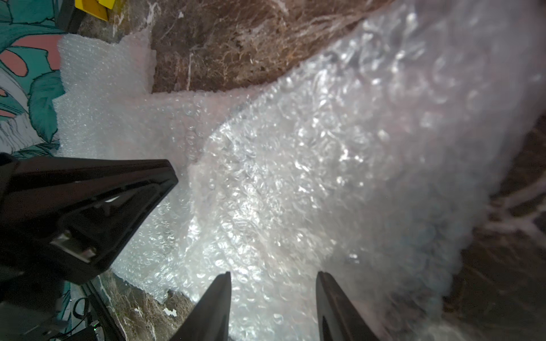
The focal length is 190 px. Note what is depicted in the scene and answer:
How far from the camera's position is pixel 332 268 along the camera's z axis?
0.113m

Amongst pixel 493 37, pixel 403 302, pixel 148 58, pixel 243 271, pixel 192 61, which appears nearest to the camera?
pixel 493 37

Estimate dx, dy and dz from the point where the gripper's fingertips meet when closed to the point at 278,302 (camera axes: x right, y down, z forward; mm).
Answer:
(5, 33, 40)

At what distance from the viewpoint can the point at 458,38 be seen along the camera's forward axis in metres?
0.080

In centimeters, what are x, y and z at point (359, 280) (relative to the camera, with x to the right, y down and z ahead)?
(4.9, 5.4, 10.6)

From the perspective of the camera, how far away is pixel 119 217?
132 millimetres

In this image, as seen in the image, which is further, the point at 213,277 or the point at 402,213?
the point at 213,277

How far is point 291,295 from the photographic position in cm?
12.9

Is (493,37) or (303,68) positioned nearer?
(493,37)

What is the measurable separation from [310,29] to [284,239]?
0.409 feet

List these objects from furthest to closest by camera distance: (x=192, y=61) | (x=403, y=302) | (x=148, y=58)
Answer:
(x=148, y=58) → (x=192, y=61) → (x=403, y=302)

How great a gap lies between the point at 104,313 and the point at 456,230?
558 millimetres

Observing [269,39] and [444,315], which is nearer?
[444,315]

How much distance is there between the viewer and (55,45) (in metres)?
0.460

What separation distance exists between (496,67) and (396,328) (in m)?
0.118

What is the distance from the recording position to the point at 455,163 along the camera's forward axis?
83 mm

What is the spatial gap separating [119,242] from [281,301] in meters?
0.122

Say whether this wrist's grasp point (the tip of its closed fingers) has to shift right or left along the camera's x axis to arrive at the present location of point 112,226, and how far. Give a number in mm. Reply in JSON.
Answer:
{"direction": "left", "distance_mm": 108}

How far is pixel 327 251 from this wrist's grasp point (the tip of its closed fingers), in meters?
0.040

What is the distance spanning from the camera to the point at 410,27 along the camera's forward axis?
0.292 feet

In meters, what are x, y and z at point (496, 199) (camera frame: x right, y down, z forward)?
(0.091, 0.009, 0.077)

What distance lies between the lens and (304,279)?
12.3cm

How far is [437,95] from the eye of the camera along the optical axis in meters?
0.085

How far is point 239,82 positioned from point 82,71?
0.390 m

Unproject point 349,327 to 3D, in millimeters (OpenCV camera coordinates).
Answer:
(26, 46, 62)

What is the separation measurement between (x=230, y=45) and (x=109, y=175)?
0.125 m

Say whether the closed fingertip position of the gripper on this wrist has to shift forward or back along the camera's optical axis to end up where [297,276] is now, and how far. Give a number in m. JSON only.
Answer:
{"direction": "forward", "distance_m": 0.031}
